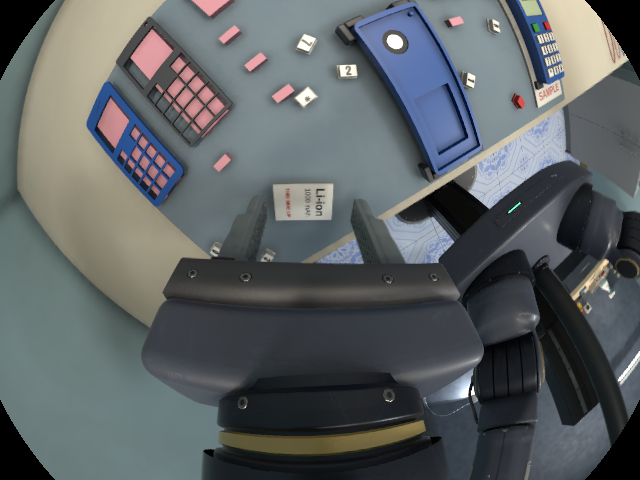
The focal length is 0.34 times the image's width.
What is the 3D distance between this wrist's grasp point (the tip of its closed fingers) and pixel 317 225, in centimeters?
5.0

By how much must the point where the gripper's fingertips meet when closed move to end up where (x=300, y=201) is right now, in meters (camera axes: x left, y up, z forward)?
(0.009, 0.010, 0.026)

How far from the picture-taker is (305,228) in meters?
0.211

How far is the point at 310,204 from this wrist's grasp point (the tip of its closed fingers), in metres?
0.029

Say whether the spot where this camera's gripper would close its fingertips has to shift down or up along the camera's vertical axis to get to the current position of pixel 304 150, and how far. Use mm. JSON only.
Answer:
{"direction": "up", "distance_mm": 49}

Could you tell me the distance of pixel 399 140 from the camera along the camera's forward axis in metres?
0.163

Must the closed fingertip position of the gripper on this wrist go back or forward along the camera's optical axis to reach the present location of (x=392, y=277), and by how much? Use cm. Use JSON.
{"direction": "back", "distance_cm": 8.6}

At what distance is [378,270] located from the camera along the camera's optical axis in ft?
0.257

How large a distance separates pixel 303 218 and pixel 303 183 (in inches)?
1.34

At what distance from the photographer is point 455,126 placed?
0.466ft

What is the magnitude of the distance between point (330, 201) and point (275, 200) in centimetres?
4.9

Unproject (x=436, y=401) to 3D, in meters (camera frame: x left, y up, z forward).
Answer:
(-1.051, -1.457, 1.357)

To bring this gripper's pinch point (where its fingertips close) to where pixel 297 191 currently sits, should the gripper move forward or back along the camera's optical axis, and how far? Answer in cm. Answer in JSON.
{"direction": "forward", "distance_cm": 2.0}

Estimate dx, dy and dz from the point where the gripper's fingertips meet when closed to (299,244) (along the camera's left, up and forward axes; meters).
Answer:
(0.013, -0.029, 0.061)

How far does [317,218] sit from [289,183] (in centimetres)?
4.2

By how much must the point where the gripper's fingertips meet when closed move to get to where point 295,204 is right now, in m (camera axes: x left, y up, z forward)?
(0.014, 0.007, 0.027)

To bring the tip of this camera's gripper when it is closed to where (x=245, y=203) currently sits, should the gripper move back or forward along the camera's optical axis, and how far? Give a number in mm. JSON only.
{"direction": "forward", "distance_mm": 29}

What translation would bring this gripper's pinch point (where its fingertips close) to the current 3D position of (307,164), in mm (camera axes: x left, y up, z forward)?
(3, 39, 11)

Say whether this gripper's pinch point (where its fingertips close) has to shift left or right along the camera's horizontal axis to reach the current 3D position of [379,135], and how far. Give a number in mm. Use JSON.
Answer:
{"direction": "right", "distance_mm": 57}

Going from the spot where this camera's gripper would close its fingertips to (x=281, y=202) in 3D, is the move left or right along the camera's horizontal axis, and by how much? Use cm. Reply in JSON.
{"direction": "left", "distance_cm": 2.6}
